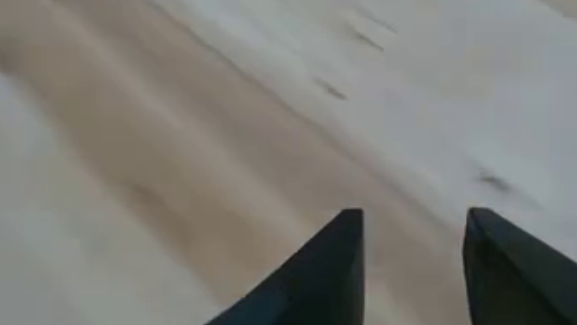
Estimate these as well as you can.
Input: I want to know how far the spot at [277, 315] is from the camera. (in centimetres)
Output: 6.5
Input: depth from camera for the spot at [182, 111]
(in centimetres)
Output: 25.7
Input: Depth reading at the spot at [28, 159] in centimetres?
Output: 27.6
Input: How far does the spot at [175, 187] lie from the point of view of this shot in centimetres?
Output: 24.6
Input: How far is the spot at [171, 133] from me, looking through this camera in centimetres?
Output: 25.5
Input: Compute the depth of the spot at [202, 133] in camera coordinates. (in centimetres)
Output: 25.0
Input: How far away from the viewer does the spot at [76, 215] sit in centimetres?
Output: 25.8
